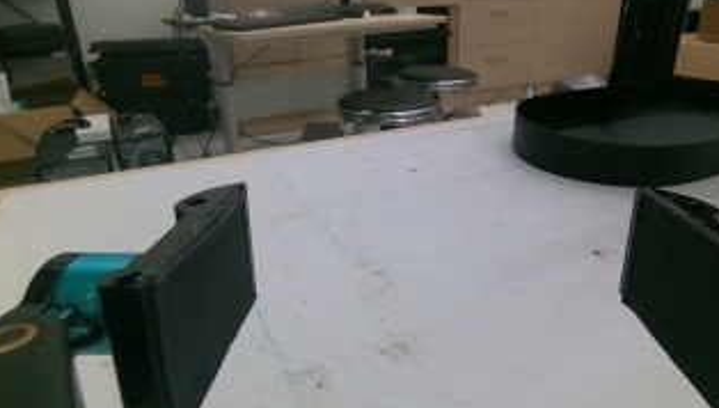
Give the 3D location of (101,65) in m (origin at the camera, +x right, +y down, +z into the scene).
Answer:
(-1.227, -0.663, 2.424)

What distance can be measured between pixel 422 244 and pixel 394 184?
8.7 cm

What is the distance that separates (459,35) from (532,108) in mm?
2156

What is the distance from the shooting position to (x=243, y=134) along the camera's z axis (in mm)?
2441

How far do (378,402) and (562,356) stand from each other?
75 millimetres

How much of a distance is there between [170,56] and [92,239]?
7.876ft

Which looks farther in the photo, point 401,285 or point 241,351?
point 401,285

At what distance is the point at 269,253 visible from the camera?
0.277 metres

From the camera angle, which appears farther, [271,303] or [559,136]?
[559,136]

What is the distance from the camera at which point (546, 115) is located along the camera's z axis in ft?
1.490

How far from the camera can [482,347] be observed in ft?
0.656

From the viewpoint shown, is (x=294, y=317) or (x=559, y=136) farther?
(x=559, y=136)

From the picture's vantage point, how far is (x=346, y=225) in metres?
0.300

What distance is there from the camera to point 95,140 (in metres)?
1.431

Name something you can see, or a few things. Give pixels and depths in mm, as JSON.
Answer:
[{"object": "tray", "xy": [660, 150], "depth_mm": 321}]

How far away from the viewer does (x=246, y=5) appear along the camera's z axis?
2.363 metres

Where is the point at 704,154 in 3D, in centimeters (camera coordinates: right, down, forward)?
(23.9, -3.4, 32.8)

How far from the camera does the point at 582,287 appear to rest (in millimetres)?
232
